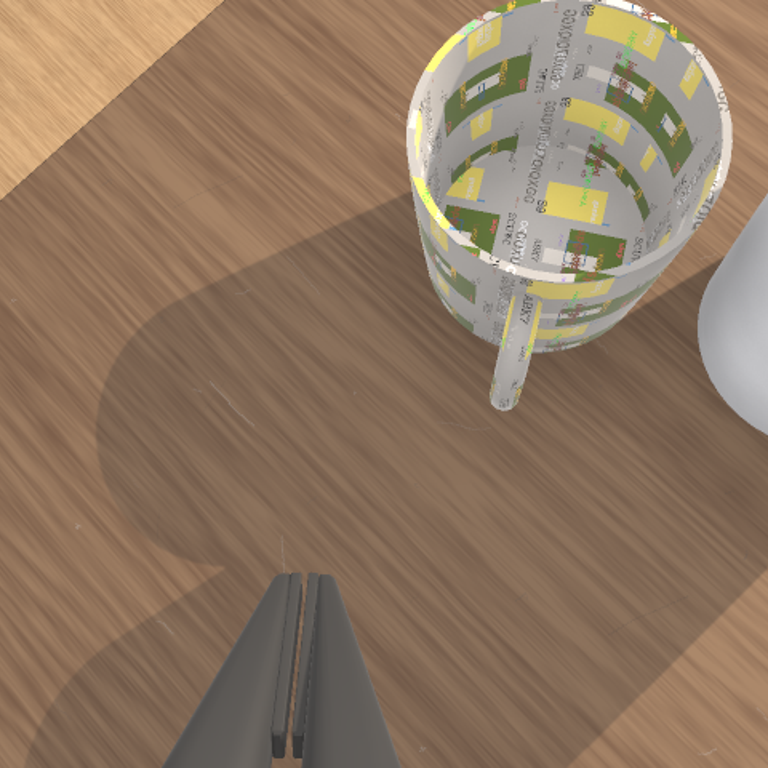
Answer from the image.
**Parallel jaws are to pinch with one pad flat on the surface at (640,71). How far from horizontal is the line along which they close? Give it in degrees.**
2

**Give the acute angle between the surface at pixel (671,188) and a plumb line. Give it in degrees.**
3

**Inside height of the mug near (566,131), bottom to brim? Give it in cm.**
8.6

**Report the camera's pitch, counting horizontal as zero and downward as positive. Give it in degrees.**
76

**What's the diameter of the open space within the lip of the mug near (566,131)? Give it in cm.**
9.3

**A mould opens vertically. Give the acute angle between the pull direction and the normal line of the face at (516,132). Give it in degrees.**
87

